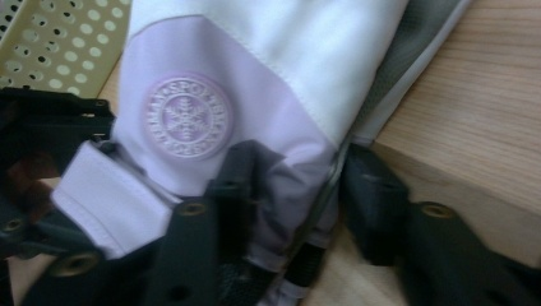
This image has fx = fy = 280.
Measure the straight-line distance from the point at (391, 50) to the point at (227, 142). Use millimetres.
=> Straight line: 73 millimetres.
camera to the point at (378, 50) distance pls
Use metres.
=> I'd estimate 0.088 metres.
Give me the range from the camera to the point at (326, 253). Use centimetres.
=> 10.4 centimetres or so.
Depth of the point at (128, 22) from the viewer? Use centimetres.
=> Close to 28.0 centimetres.
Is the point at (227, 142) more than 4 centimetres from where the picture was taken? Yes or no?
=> Yes.
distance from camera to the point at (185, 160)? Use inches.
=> Roughly 3.7 inches.
